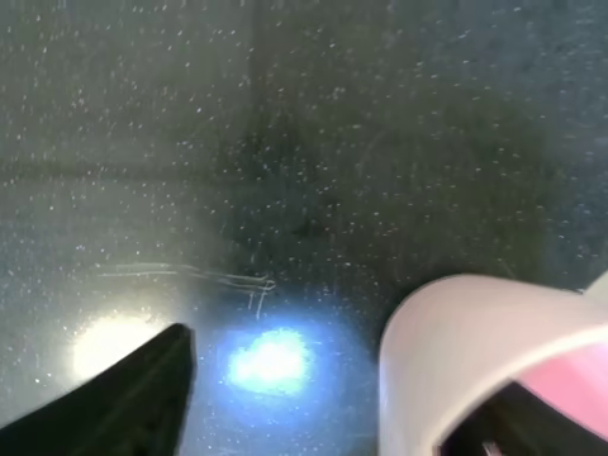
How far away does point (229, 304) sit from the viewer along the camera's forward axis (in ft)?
0.43

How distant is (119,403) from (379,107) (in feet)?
0.35

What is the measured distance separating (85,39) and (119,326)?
0.285 feet

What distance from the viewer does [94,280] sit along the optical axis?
4.93 inches

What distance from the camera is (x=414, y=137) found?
134 mm

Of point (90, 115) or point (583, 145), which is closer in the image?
point (90, 115)

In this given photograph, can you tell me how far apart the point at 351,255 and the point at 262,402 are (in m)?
0.06

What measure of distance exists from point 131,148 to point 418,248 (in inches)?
3.82

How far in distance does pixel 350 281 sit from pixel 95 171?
0.285 ft

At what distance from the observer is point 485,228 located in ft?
0.46

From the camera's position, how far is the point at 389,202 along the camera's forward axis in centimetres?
13.5

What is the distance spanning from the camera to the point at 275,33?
12.3 cm

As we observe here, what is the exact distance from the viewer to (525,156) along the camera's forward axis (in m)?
0.14

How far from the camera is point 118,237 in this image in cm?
12.5

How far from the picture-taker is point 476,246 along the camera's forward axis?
141 mm

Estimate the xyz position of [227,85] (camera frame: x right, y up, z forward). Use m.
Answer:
(-0.023, 0.043, 0.123)

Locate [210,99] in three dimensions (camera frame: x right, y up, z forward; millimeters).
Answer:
(-28, 39, 123)

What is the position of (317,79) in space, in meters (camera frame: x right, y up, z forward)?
(0.004, 0.046, 0.127)

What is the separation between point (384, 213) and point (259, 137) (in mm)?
47
